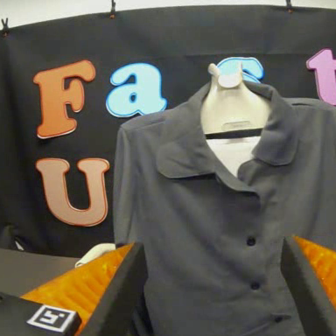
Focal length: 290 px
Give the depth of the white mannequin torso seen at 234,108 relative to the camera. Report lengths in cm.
46.6cm
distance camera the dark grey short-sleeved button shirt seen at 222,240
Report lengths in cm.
43.4cm
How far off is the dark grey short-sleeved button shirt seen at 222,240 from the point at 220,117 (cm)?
23.1cm
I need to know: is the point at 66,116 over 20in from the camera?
Yes
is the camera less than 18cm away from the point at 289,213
No
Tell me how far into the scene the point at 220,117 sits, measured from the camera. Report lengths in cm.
46.8cm
